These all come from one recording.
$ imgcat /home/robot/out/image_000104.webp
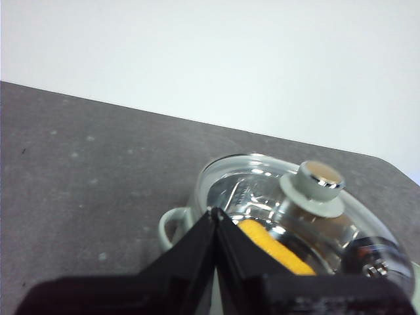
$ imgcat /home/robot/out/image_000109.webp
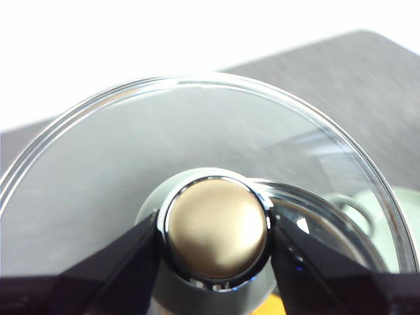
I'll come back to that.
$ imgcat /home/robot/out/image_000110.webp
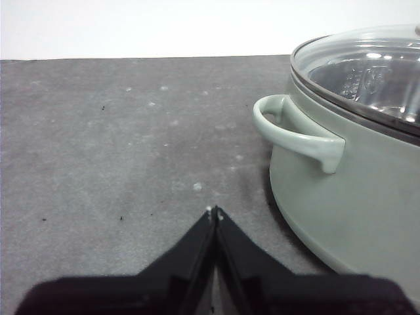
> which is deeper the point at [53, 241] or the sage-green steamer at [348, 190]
point at [53, 241]
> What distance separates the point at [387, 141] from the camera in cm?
15.6
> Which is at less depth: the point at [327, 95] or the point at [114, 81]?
point at [327, 95]
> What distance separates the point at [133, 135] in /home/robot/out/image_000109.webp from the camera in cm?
63.2
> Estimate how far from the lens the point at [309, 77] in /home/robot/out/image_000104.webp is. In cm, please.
87.0
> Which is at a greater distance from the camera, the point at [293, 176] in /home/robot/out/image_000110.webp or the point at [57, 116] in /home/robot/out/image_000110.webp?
point at [57, 116] in /home/robot/out/image_000110.webp
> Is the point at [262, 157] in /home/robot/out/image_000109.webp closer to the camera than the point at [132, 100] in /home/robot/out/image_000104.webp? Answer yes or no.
Yes.
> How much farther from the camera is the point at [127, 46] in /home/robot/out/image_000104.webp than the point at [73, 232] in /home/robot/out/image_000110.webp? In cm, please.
43.9
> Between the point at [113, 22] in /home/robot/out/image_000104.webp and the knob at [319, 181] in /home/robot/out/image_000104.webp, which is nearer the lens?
knob at [319, 181] in /home/robot/out/image_000104.webp
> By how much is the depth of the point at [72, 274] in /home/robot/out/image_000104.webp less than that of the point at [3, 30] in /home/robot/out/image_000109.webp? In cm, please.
18.7
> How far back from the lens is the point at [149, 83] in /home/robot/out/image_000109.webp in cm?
20.0
